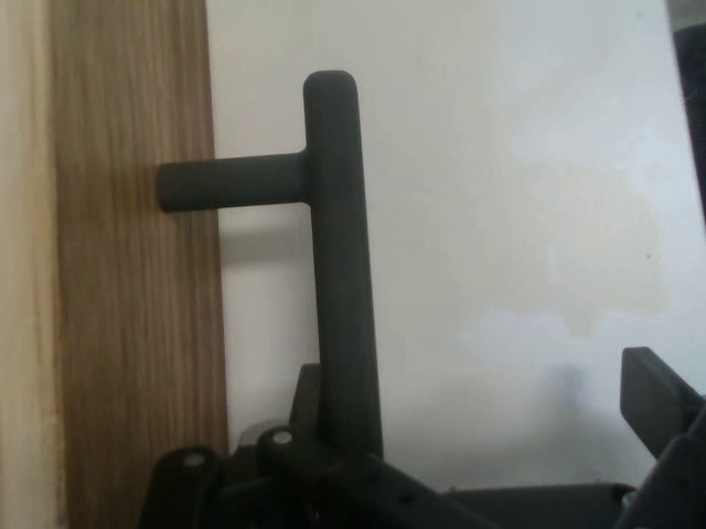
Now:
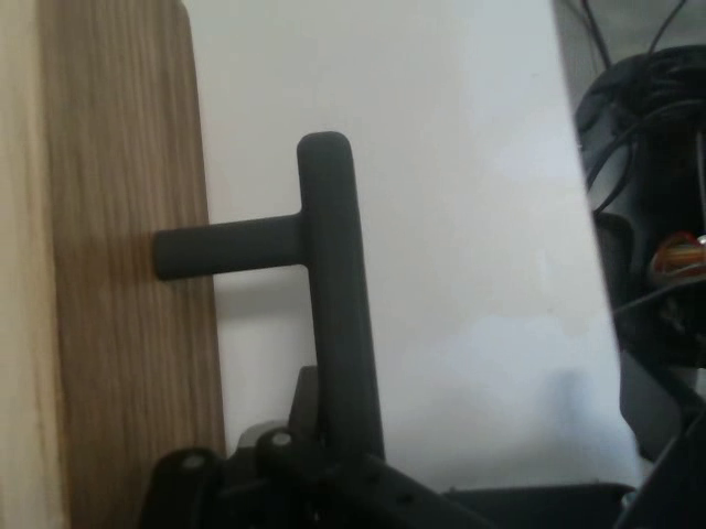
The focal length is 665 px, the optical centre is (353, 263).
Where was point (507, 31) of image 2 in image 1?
out of view
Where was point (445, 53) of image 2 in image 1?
out of view
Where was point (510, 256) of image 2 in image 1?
[612, 197]
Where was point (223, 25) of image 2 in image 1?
out of view
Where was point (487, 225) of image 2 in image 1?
[589, 165]
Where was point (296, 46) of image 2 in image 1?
out of view
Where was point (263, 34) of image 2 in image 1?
out of view
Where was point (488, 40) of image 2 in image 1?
out of view
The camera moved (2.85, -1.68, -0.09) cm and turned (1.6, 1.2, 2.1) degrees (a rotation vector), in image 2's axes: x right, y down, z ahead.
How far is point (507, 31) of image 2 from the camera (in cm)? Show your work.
Same point in image 1: out of view, so can't triangulate
Estimated depth: about 24.5 cm
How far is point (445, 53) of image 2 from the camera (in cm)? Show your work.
Same point in image 1: out of view, so can't triangulate
Estimated depth: about 24.7 cm
